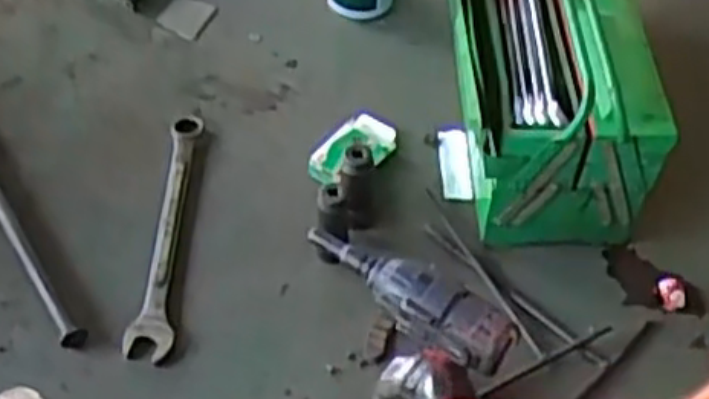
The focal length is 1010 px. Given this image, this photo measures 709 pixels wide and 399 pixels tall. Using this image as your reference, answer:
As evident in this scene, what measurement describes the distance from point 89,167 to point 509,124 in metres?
0.566

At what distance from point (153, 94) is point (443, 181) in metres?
0.433

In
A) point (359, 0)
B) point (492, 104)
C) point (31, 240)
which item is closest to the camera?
point (492, 104)

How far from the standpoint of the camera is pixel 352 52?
152.9 centimetres

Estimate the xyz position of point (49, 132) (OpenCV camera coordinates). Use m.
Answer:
(-0.420, -0.093, 1.404)

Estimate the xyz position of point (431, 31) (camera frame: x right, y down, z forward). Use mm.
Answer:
(122, -265, 1583)

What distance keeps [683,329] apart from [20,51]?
1.008 m

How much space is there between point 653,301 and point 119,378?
669 millimetres

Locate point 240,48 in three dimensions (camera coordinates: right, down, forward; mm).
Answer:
(-169, -225, 1505)

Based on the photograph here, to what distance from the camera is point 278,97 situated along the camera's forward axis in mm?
1477

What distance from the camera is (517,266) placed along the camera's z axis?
131.7cm

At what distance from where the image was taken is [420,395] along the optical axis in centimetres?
111.1

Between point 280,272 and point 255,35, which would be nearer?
point 280,272

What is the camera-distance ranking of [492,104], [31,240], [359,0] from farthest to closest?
[359,0]
[31,240]
[492,104]

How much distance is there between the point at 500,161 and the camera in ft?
3.930

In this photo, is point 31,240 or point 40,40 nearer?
point 31,240

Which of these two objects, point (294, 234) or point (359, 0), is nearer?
point (294, 234)

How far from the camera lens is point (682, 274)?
1.334m

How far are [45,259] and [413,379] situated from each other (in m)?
0.502

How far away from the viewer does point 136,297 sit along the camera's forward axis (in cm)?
125.5

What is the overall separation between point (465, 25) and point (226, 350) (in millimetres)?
489

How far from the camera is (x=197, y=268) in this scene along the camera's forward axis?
129.4 centimetres

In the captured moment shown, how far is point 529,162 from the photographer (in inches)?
47.22
